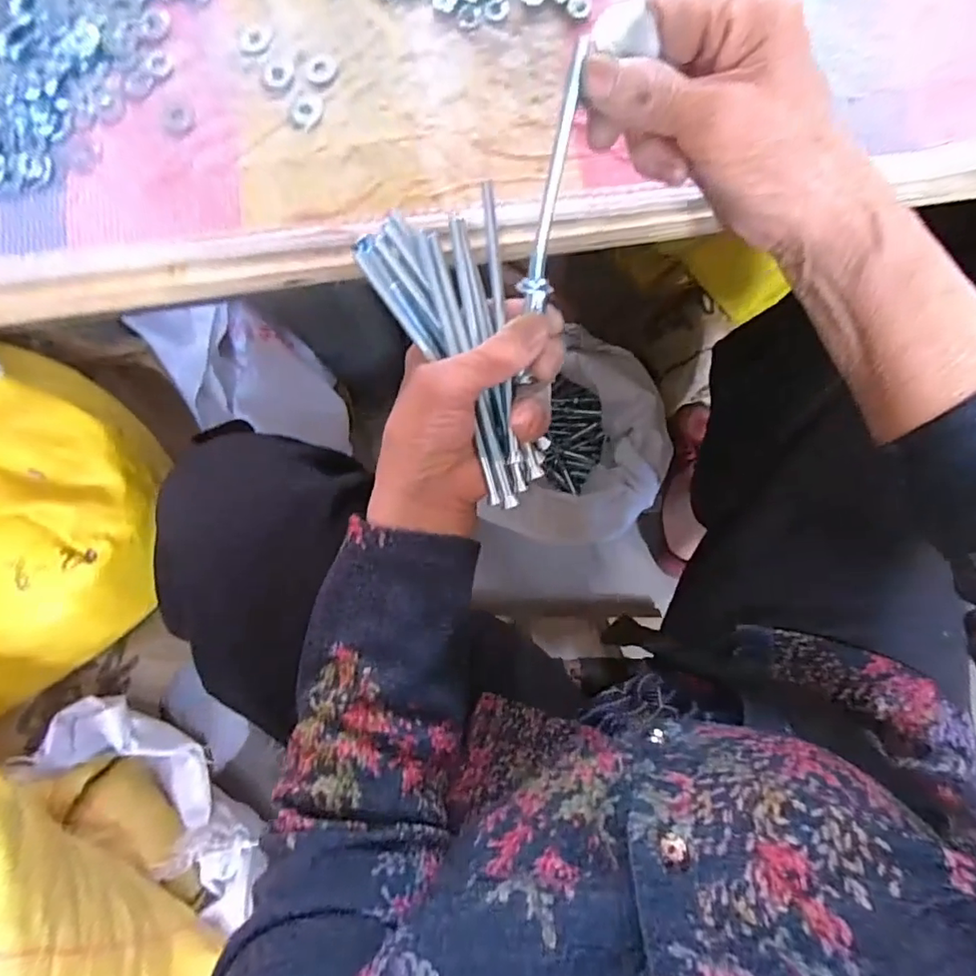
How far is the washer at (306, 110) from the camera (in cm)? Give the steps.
Opposite edges: (306, 93), (306, 131)
Real span ≈ 2.3 cm
Span in pixels = 131 - 93 = 38 px
Focal length ≈ 560 px
Distance = focal length * real span / span in pixels = 560 * 2.3 / 38 = 33.9 cm
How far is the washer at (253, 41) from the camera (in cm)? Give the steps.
Opposite edges: (237, 41), (272, 41)
Real span ≈ 2.1 cm
Span in pixels = 272 - 237 = 35 px
Distance = focal length * real span / span in pixels = 560 * 2.1 / 35 = 33.6 cm
